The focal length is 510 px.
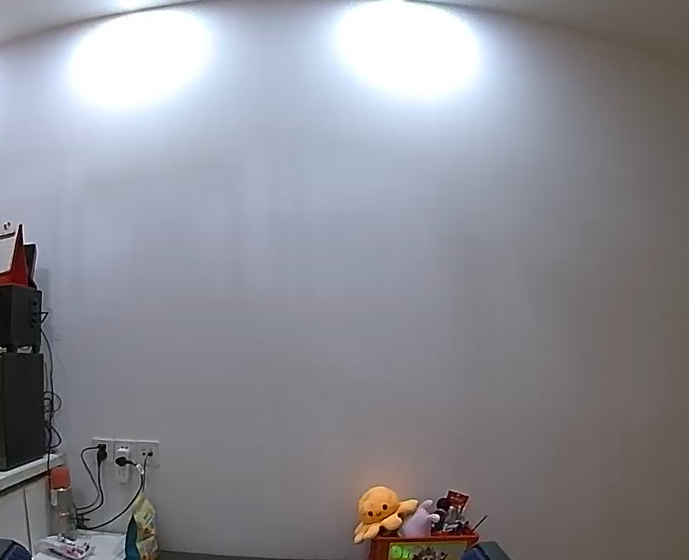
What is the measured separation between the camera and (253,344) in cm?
157.3

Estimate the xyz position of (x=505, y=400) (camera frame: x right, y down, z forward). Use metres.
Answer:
(0.549, 0.375, 1.613)

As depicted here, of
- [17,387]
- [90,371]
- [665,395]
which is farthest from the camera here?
[665,395]

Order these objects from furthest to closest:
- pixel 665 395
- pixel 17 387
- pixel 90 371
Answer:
1. pixel 665 395
2. pixel 90 371
3. pixel 17 387

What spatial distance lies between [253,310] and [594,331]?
1.207m

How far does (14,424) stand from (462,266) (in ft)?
4.976

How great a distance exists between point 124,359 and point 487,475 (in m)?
1.272

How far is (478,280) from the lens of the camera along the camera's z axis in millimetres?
1679

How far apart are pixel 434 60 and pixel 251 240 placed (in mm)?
1022

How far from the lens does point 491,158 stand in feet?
5.827

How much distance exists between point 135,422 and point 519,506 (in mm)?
1341

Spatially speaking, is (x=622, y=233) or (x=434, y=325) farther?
(x=622, y=233)

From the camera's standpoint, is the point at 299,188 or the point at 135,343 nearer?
the point at 135,343

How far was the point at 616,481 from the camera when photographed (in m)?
1.600

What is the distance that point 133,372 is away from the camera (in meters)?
1.523

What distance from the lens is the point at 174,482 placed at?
147.0 cm

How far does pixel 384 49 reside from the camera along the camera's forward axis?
183.3 cm

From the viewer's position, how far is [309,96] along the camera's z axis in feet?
5.783

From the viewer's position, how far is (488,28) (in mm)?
1908

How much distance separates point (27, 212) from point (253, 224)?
0.851 metres

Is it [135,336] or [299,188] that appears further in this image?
[299,188]

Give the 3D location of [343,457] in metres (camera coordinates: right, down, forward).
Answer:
(0.005, 0.554, 1.532)

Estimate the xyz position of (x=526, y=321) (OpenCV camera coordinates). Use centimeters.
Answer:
(62.9, 11.2, 166.9)
